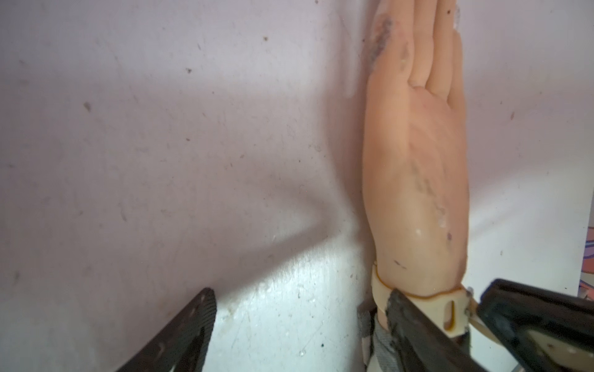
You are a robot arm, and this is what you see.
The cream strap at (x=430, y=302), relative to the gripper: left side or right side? To center on the cream strap at (x=430, y=302), the arm must translate right.
